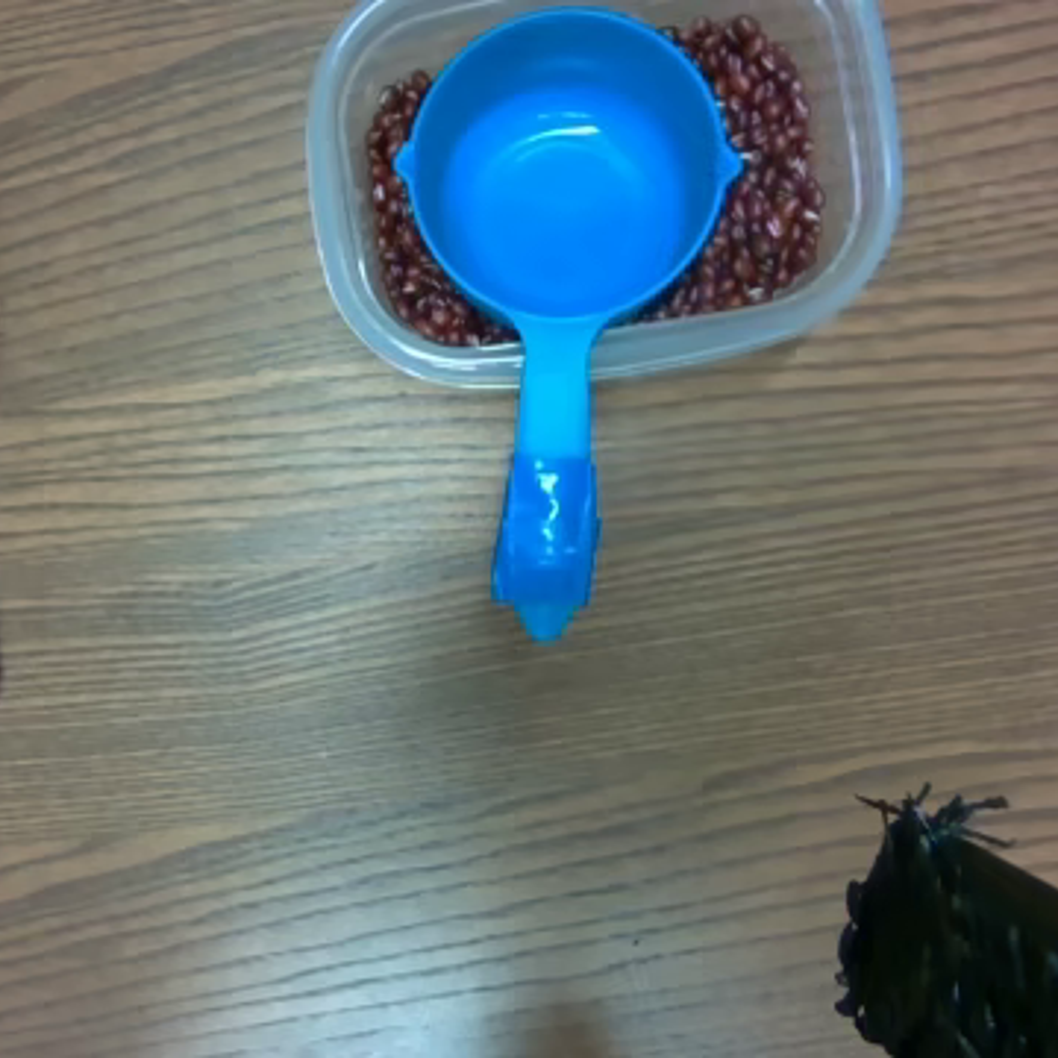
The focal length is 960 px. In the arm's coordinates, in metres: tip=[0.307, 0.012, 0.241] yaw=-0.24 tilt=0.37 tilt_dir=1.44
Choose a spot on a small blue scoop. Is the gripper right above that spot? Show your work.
Small blue scoop: pixel (568, 163)
Going straight down, the gripper lands at: (446, 582)
Gap right in the image ~ 0.039 m
Gap up in the image ~ 0.137 m
Image right, in the arm's axes = (cos(yaw), sin(yaw)) = (cos(-0.24), sin(-0.24)) = (0.971, -0.238)
Image up, in the arm's axes = (-sin(yaw), cos(yaw)) = (0.238, 0.971)
Move = gap right * image right + gap up * image up = 0.039 * (0.971, -0.238) + 0.137 * (0.238, 0.971) = (0.070, 0.124) m
Target = tip + move = (0.307, 0.012) + (0.070, 0.124) = (0.377, 0.136) m
Distance to move = sqrt(0.070**2 + 0.124**2) = 0.142 m
Lined up (within 0.02 m)? 0.142 >= 0.02, so no
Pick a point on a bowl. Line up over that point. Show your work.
Bowl: pixel (718, 336)
Going straight down, the gripper lands at: (446, 582)
Gap right in the image ~ 0.076 m
Gap up in the image ~ 0.077 m
Image right, in the arm's axes = (cos(yaw), sin(yaw)) = (cos(-0.24), sin(-0.24)) = (0.971, -0.238)
Image up, in the arm's axes = (-sin(yaw), cos(yaw)) = (0.238, 0.971)
Move = gap right * image right + gap up * image up = 0.076 * (0.971, -0.238) + 0.077 * (0.238, 0.971) = (0.092, 0.057) m
Target = tip + move = (0.307, 0.012) + (0.092, 0.057) = (0.399, 0.069) m
Distance to move = sqrt(0.092**2 + 0.057**2) = 0.108 m
Lined up to begin with (within 0.02 m)? 0.108 >= 0.02, so no
